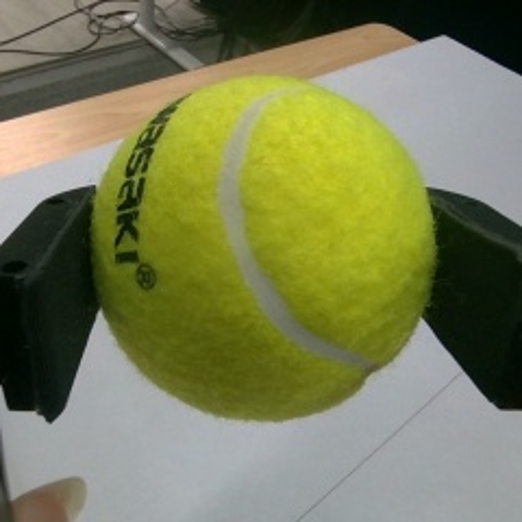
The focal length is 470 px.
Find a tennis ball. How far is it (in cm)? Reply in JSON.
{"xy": [262, 227], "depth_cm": 7.4}
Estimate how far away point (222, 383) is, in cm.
8.2
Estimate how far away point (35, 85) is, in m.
1.676
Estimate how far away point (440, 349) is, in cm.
29.0
